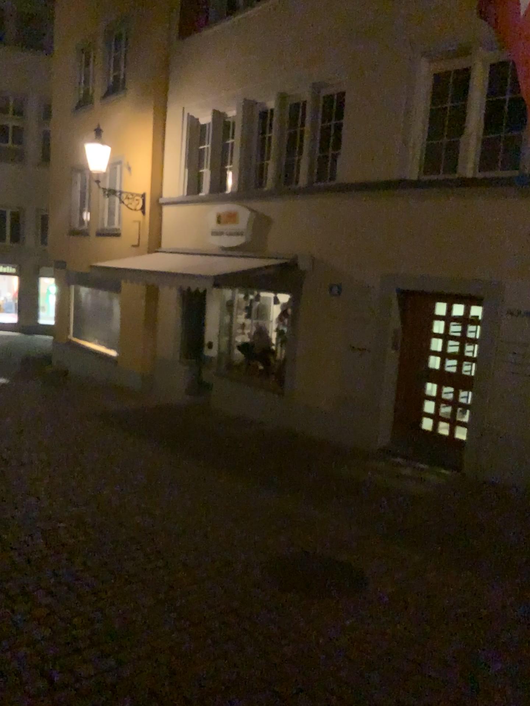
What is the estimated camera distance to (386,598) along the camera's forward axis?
369 cm

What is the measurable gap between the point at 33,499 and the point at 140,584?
1.83 m

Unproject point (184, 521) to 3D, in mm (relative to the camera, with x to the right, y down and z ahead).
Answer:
(-633, 1412, 4754)

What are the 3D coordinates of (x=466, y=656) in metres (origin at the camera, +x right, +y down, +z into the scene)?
(1.07, 1.64, 3.12)

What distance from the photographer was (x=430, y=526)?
5.00 meters

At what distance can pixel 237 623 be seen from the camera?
3250 millimetres

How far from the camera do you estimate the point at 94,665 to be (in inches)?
109

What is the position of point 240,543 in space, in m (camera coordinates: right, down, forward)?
(-0.18, 1.47, 4.39)

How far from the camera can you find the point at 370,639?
3193 millimetres

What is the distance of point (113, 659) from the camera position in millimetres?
2826

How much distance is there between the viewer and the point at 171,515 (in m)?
4.85

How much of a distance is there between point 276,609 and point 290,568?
0.60 m

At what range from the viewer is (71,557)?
3922 millimetres

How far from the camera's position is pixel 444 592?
383cm
